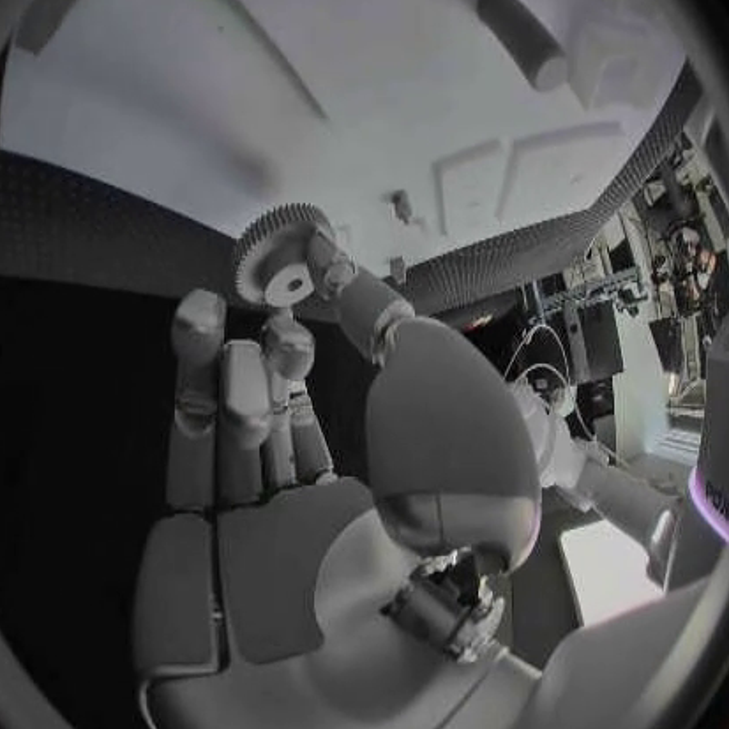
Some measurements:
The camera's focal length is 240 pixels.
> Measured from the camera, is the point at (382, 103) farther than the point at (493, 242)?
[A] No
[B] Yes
A
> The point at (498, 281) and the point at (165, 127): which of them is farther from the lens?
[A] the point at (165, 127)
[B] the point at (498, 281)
B
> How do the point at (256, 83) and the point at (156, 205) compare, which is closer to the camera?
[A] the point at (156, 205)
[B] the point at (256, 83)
B
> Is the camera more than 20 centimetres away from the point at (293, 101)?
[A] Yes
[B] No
B
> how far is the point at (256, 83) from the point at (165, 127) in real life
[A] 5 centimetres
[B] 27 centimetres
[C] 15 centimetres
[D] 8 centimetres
A
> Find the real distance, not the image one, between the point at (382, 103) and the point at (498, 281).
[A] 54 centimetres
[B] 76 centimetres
A
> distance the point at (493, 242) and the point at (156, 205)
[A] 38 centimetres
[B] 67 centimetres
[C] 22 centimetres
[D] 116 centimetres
A
